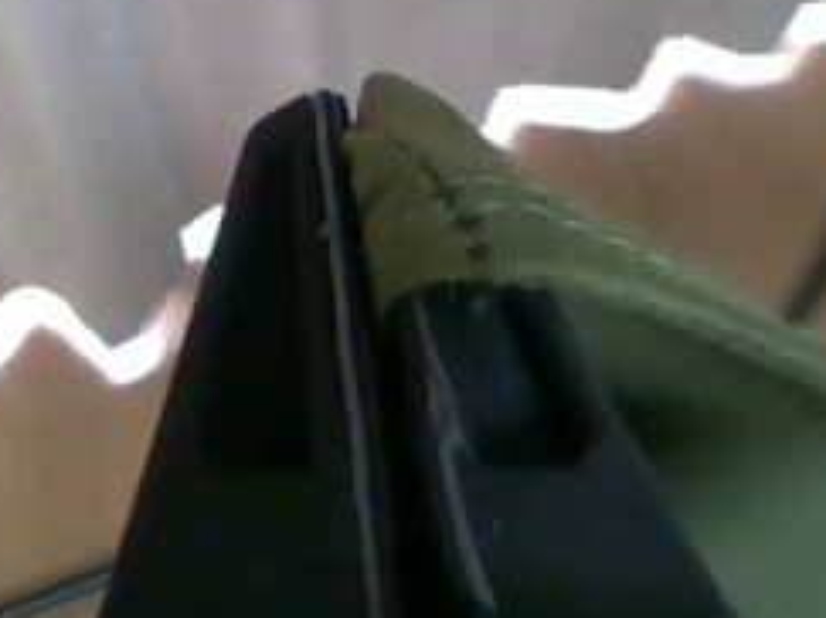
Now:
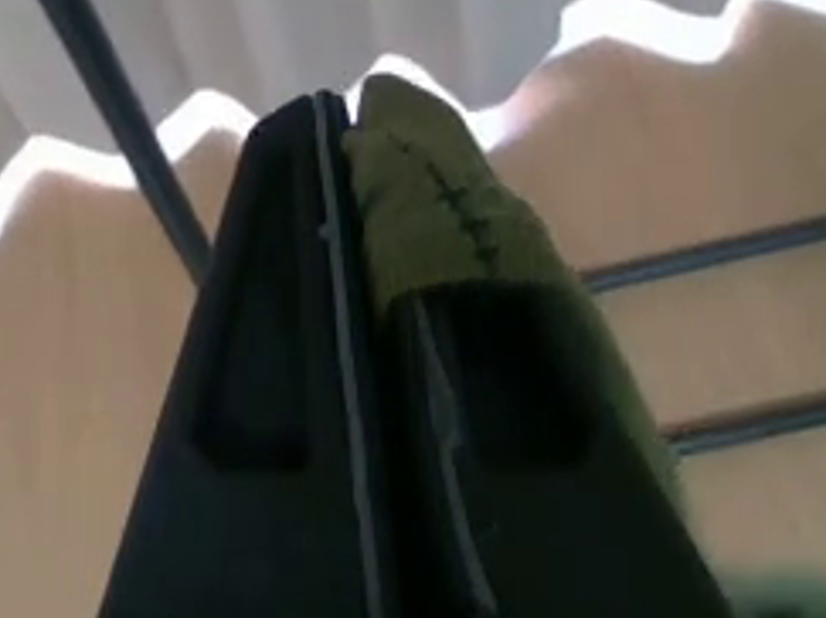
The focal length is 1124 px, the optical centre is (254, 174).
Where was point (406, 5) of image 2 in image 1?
[19, 250]
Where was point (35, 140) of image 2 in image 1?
out of view
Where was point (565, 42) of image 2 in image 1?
[188, 257]
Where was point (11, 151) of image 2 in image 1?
out of view
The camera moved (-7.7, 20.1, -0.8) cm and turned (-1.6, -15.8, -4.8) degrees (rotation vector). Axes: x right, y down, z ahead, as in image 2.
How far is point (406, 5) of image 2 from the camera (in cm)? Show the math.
Same point in image 1: (19, 250)
Lens distortion: small
Corrected for the turn = (19, 250) rotated by (1.6, 15.8, 4.8) degrees = (328, 211)
Parallax in y = 211 - 5 = 206 px
Pixels from centre = 211 - 174 = 37 px
Depth = (focal length · move down - pixels from centre · move ahead) / parallax = (1124 · 20.1 - 37 · (-0.8)) / 206 = (22592.4 - (-29.6)) / 206 = 22622 / 206 = 109.8 cm
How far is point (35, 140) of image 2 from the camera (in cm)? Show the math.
Same point in image 1: out of view, so can't triangulate
Depth by eye ≈ 122.5 cm
